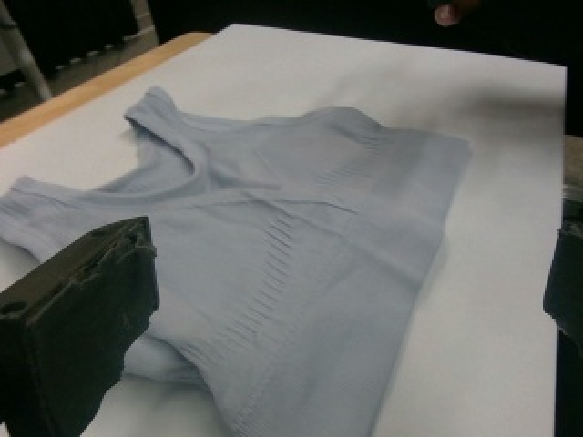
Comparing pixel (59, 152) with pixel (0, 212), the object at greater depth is pixel (59, 152).
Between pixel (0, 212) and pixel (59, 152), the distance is 4.9 inches.
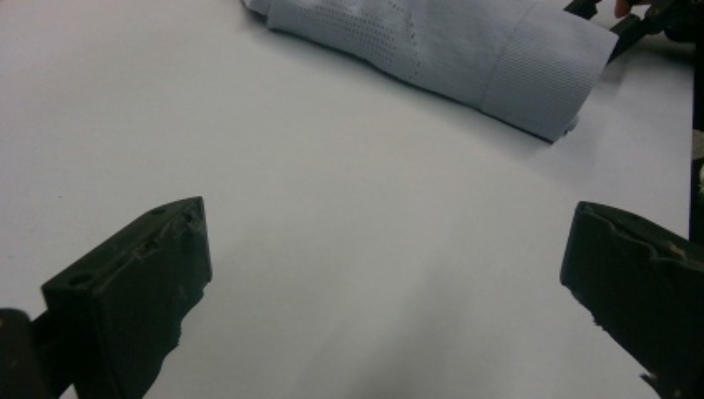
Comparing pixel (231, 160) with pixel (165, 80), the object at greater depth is pixel (165, 80).
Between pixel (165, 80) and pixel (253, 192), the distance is 4.8 inches.
